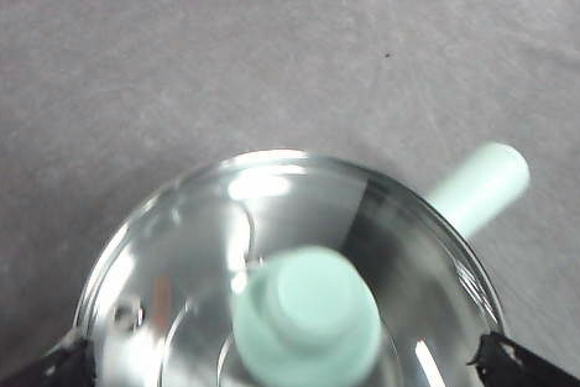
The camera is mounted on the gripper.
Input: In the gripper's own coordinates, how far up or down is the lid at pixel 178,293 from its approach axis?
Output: Down by 36 millimeters.
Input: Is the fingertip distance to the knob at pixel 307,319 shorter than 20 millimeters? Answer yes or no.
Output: No.
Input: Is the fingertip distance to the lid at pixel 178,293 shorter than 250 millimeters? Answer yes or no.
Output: Yes.
